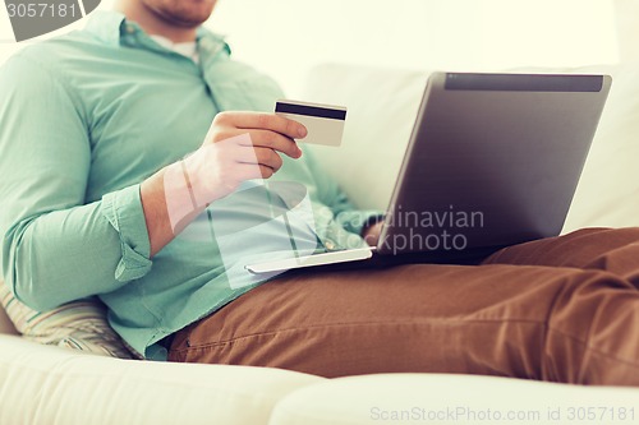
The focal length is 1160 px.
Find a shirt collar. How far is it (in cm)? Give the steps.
Location: (124, 28)
Opposite edges: (87, 23), (228, 45)
Span in the image = √((228 − 87)² + (45 − 23)²) = 143 px
Physical span ≈ 19.2 cm
Distance = focal length × physical span ÷ span in the image = 1160 × 19.2 ÷ 143 = 155.7 cm
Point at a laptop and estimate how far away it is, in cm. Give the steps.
Location: (483, 167)
Opposite edges: (253, 272), (611, 81)
Span in the image = √((611 − 253)² + (272 − 81)²) = 406 px
Physical span ≈ 43.7 cm
Distance = focal length × physical span ÷ span in the image = 1160 × 43.7 ÷ 406 = 124.9 cm
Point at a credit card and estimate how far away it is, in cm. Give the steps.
Location: (316, 120)
Opposite edges: (275, 104), (343, 132)
Span in the image = √((343 − 275)² + (132 − 104)²) = 74 px
Physical span ≈ 8.0 cm
Distance = focal length × physical span ÷ span in the image = 1160 × 8.0 ÷ 74 = 125.4 cm
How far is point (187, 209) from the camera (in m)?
1.316
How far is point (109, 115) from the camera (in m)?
1.466
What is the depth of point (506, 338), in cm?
111.4
